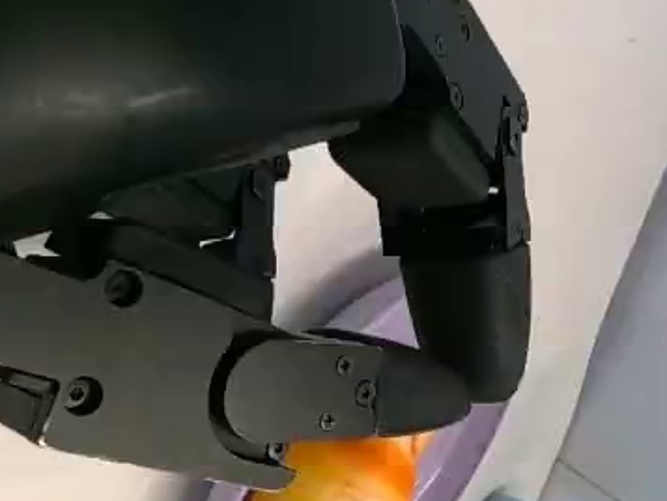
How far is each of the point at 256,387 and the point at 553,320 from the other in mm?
378

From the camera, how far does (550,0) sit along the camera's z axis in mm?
281

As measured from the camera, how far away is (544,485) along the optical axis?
63.3 cm

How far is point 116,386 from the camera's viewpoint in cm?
9.0

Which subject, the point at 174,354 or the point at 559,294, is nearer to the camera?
the point at 174,354

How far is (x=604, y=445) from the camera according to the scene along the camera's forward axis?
1.911 ft

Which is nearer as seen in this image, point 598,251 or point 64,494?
point 64,494

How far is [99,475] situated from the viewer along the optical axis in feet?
0.74

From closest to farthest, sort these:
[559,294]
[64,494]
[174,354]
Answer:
[174,354], [64,494], [559,294]

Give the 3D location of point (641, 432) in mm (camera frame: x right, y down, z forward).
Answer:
(244, 145, 555)

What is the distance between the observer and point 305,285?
25.6 centimetres

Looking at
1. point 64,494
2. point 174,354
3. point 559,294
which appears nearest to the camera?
point 174,354

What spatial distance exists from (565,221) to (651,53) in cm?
10.0

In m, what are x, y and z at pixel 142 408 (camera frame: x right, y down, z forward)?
(-0.023, 0.020, 0.092)

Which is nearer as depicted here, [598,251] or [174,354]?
[174,354]

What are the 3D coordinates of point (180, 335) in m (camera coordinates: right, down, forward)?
(-0.019, 0.011, 0.095)

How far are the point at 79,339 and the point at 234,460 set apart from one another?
0.03m

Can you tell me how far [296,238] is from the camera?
0.24 m

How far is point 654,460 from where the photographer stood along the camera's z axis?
1.809ft

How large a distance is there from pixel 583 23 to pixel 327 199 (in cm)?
15.1

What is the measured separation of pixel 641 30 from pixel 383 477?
255 millimetres

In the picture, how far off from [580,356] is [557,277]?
14.0 cm

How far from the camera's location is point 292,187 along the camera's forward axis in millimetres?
230
